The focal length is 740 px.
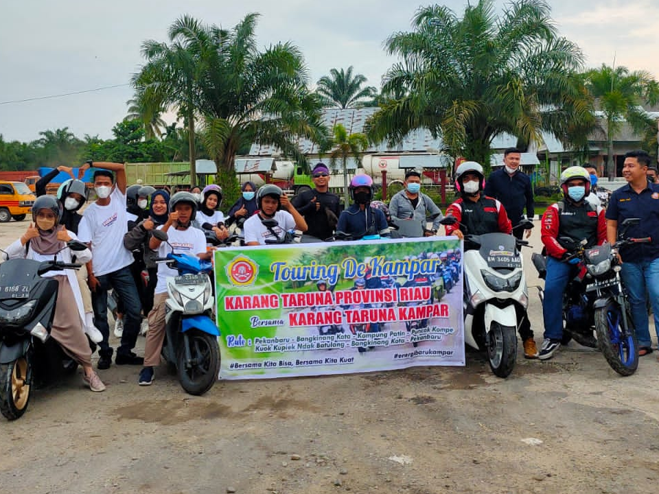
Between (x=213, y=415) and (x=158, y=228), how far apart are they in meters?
1.90

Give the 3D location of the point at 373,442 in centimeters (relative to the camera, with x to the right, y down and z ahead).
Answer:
(26, 120, 468)

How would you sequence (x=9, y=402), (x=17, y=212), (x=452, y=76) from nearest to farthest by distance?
(x=9, y=402), (x=452, y=76), (x=17, y=212)

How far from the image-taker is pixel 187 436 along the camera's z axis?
4.79 meters

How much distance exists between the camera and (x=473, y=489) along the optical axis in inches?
157

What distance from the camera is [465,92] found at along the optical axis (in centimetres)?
2224

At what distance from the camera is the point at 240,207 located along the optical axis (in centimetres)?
889

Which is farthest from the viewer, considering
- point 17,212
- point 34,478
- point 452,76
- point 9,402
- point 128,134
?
point 128,134

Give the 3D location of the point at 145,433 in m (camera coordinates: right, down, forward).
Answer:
(-1.21, 1.22, 4.86)

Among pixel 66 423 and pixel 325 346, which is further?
pixel 325 346

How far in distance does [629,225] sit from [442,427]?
2688 millimetres

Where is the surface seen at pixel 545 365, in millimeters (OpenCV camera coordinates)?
(1815, 996, 6487)

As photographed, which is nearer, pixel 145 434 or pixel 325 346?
pixel 145 434

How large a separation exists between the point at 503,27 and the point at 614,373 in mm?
17930

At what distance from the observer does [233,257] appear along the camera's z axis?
6.09 m

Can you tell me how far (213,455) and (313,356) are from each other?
1.85 meters

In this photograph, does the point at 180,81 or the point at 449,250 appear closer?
the point at 449,250

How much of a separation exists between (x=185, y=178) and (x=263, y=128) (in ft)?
50.1

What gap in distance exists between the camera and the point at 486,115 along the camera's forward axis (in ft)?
73.0

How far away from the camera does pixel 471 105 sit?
71.0 feet

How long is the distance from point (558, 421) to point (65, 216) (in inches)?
196

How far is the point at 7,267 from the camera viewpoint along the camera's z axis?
5.28 meters

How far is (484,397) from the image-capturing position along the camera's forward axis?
5.58m
